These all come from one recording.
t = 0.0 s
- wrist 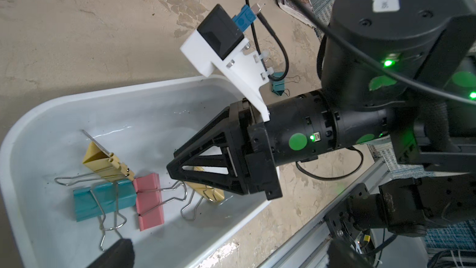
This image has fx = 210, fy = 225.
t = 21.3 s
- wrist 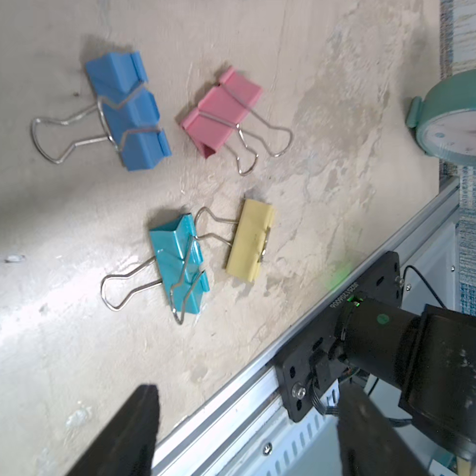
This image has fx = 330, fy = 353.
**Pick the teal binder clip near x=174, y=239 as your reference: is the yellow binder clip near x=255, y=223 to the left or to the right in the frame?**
right

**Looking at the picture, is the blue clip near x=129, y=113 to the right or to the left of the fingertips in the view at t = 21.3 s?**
left

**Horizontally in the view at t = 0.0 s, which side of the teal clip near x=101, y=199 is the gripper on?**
right

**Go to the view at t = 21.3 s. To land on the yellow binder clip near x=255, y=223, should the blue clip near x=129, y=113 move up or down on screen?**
down

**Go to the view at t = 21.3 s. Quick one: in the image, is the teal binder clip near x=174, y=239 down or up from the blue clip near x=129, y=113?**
down

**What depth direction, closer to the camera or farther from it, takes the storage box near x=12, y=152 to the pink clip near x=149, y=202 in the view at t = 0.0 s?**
farther

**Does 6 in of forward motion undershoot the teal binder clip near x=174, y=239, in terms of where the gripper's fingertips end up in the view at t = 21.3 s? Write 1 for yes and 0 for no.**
0

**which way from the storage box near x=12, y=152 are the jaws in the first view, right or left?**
right

